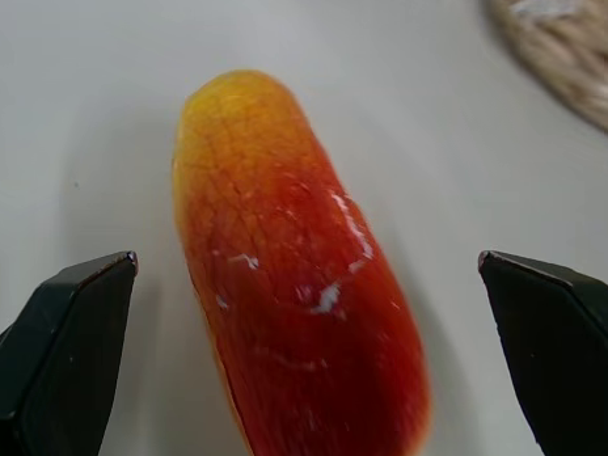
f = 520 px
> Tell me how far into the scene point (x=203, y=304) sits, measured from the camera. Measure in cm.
11.8
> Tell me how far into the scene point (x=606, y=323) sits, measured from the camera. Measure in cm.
7.2
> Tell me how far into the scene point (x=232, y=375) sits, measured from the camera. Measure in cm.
10.7
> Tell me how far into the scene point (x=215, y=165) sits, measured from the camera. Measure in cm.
12.8
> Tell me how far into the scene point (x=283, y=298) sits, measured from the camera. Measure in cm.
10.4
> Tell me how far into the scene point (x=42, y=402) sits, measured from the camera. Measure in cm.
6.0
